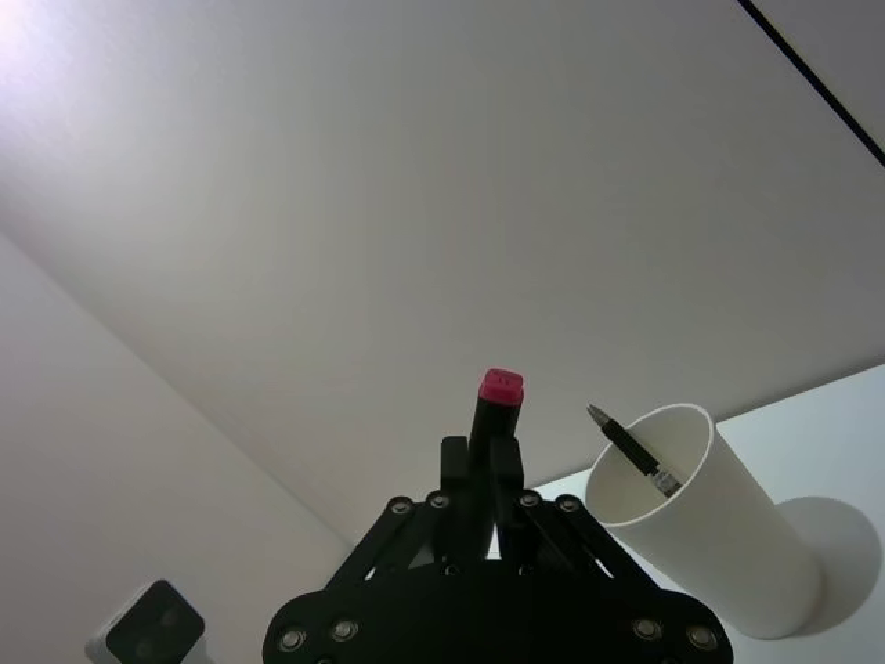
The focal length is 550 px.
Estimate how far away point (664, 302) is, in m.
0.436
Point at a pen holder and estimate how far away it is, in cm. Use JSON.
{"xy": [716, 536], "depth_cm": 27.1}
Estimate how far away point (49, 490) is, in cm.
78.2
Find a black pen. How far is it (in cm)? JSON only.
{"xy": [640, 457], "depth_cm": 33.1}
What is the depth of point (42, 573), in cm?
73.7
